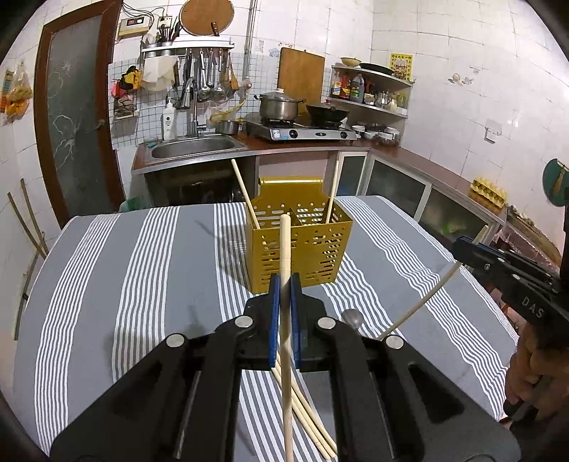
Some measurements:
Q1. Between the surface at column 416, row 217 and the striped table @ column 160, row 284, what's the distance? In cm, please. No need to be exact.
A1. ~149 cm

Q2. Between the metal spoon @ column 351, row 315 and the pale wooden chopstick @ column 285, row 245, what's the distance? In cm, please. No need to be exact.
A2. ~26 cm

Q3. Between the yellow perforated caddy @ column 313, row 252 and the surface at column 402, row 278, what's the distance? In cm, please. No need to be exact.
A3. ~22 cm

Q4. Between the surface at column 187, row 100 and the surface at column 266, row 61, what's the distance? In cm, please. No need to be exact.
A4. ~75 cm

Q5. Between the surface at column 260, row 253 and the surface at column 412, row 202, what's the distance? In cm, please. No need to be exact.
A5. ~139 cm

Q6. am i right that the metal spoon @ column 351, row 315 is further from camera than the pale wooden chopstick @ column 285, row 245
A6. Yes

